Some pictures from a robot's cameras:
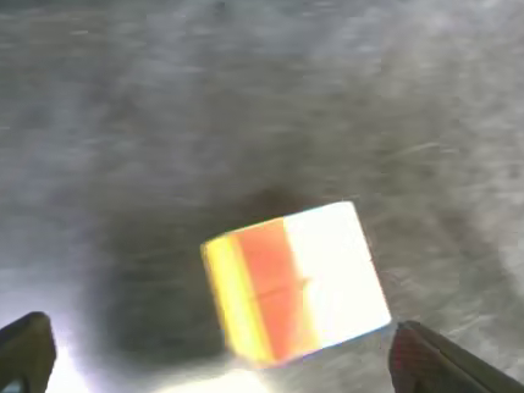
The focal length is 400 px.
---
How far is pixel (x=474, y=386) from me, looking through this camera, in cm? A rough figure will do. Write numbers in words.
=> seven centimetres
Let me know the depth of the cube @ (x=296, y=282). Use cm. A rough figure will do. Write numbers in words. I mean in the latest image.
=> fifteen centimetres
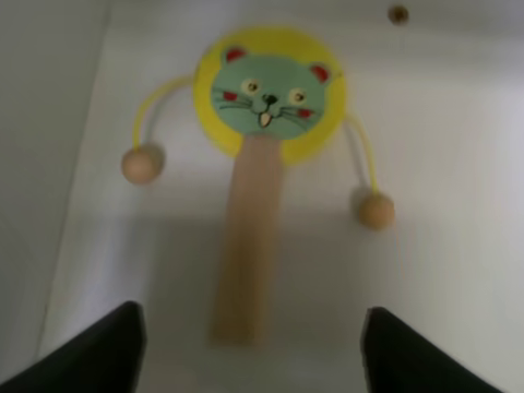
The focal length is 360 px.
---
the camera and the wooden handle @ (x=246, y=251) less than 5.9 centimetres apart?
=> no
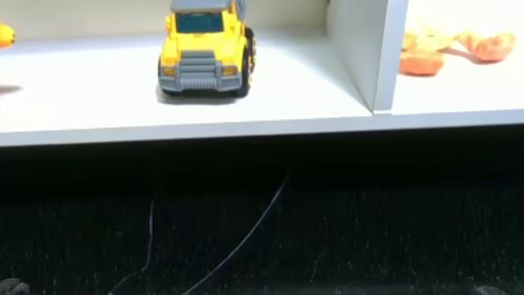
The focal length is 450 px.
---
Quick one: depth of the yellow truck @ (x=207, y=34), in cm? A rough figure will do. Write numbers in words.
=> thirty-one centimetres
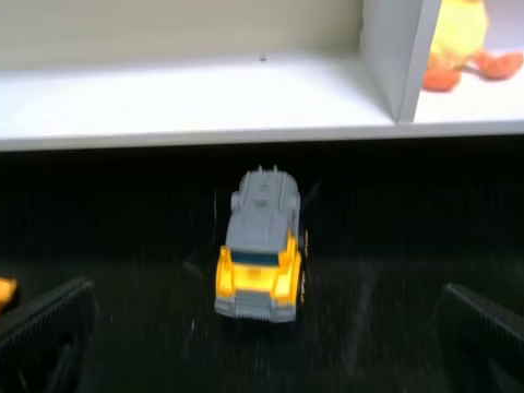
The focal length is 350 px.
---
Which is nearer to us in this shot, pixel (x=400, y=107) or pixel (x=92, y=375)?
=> pixel (x=92, y=375)
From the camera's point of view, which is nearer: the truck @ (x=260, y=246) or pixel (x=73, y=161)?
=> the truck @ (x=260, y=246)
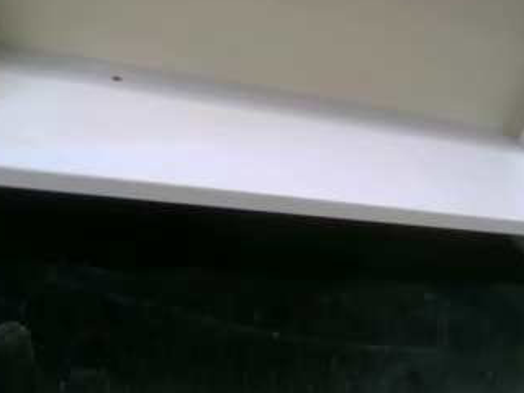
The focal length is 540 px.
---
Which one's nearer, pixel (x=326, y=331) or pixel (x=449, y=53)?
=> pixel (x=326, y=331)
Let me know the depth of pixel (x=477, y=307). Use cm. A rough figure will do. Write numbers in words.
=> forty-three centimetres
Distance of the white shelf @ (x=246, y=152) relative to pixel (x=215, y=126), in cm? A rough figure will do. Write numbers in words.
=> four centimetres
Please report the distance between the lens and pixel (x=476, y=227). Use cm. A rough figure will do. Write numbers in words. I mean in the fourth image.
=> thirty-three centimetres
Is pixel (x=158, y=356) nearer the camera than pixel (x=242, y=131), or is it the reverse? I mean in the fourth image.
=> pixel (x=158, y=356)
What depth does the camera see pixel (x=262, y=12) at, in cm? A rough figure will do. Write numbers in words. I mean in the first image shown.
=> twenty-three centimetres
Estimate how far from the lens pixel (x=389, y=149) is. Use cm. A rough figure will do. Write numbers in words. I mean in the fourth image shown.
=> forty-four centimetres
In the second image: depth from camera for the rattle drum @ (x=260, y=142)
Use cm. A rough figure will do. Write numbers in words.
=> twelve centimetres
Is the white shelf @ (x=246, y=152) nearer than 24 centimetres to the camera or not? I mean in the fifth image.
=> no
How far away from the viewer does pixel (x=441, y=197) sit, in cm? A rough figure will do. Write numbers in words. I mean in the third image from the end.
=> thirty-nine centimetres
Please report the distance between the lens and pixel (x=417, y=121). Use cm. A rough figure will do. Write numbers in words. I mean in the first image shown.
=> twenty-five centimetres
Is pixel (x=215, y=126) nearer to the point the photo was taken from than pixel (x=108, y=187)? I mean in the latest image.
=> no
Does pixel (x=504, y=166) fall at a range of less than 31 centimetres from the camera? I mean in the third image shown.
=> no
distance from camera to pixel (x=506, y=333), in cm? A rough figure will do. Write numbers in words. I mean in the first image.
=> twenty-three centimetres
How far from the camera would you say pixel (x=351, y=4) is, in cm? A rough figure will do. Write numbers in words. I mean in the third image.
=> thirty-six centimetres
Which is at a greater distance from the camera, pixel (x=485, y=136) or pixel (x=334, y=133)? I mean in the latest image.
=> pixel (x=485, y=136)
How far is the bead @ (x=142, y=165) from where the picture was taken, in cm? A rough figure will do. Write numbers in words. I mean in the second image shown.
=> eleven centimetres
